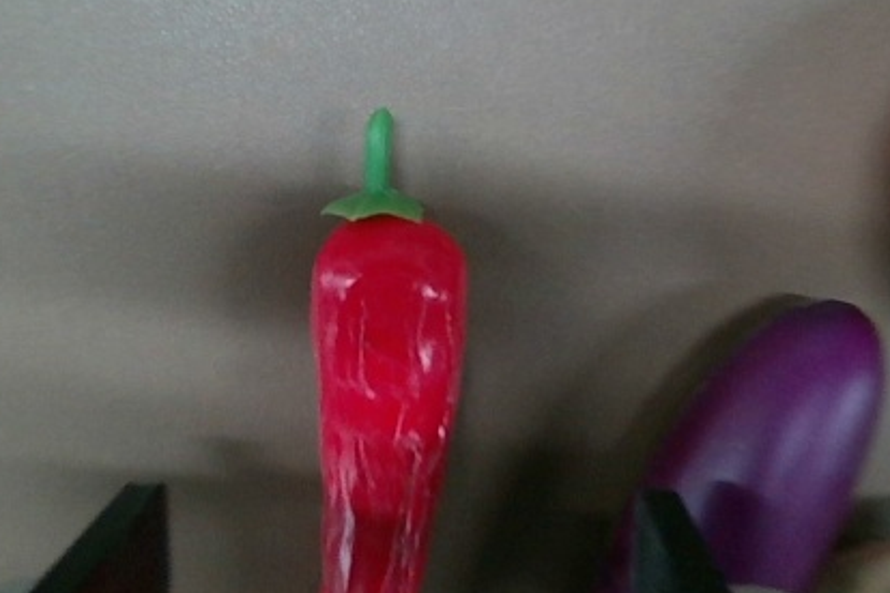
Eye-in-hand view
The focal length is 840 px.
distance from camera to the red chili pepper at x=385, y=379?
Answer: It's about 16.2 cm away.
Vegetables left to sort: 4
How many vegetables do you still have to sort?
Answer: 4 vegetables
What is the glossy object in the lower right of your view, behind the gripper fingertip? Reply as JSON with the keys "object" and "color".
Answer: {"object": "eggplant", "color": "purple"}
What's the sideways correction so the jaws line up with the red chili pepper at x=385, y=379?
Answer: Close to 0.3 cm left.
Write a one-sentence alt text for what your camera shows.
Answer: A shiny red chili pepper and a purple eggplant on a plain surface, with dark gripper fingertips at the bottom edge.
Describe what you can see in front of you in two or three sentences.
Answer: A shiny red chili pepper with a green stem lies on a plain grey-brown surface, its lower end running out of view. To its right is a glossy purple object that looks like an eggplant, with a bit of something pale beside it. Two dark gripper fingertips show at the bottom of the view.
